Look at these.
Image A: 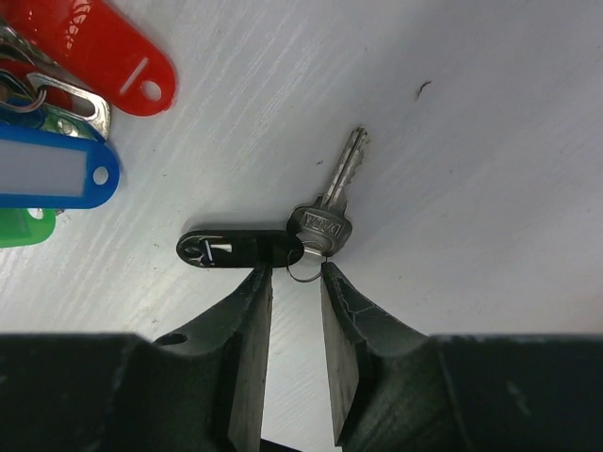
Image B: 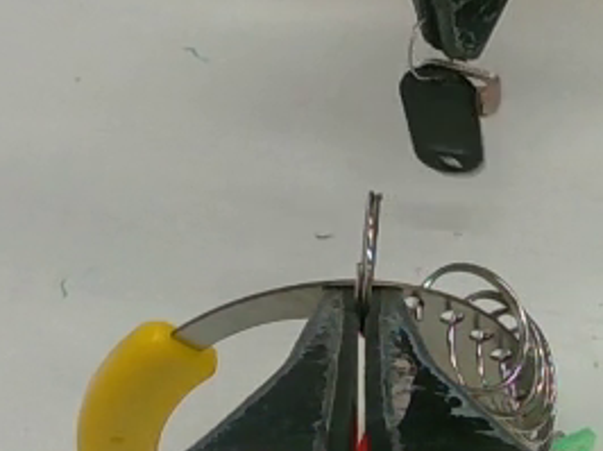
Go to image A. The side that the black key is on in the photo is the left.
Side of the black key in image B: right.
